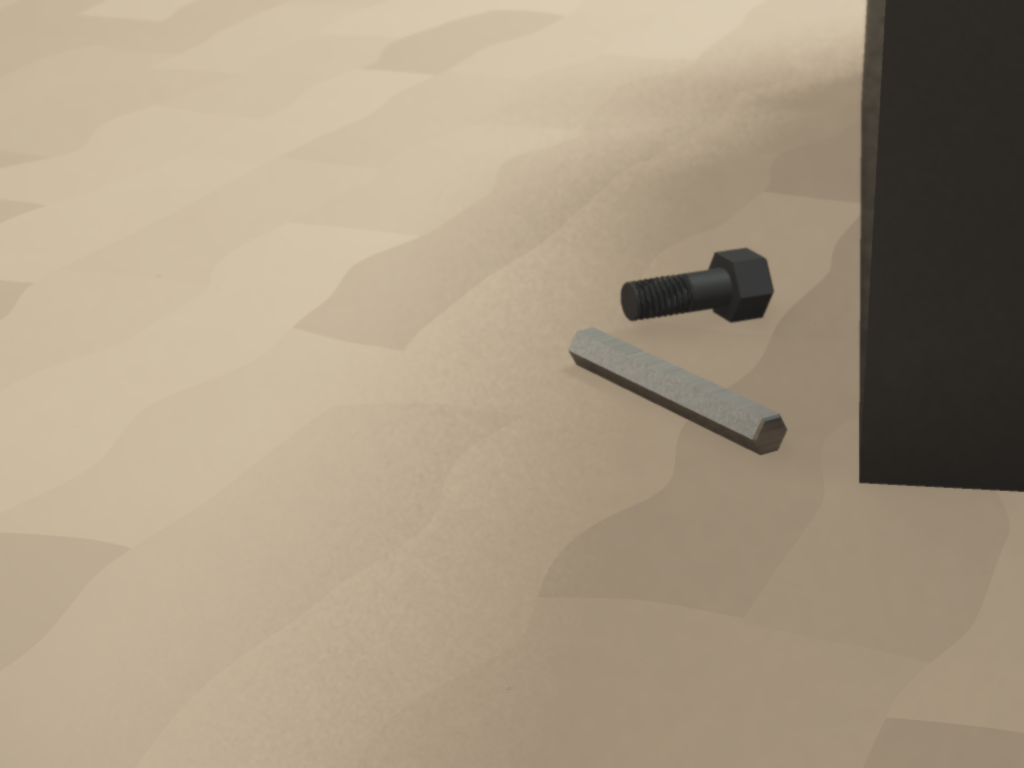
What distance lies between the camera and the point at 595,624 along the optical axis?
1.032ft

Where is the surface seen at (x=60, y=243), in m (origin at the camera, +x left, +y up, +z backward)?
(0.099, 0.031, -0.486)

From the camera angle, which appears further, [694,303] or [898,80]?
[694,303]

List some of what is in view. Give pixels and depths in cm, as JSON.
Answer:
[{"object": "bolt", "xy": [714, 289], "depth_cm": 43.0}]

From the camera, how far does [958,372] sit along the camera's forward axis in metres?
0.351

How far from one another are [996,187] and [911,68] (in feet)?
0.075

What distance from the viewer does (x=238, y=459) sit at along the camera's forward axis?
0.371 metres

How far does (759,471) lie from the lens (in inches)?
14.40

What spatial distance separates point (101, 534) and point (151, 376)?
0.069 meters

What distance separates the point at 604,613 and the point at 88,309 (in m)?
0.167

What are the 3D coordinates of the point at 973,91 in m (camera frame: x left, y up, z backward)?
(-0.070, 0.044, -0.335)

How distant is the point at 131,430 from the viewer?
384 mm

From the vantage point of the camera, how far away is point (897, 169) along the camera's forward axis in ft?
1.119

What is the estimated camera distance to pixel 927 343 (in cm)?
35.0

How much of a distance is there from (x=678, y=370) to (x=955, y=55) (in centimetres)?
8.3

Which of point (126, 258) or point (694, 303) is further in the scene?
point (126, 258)

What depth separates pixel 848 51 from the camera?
66.2cm
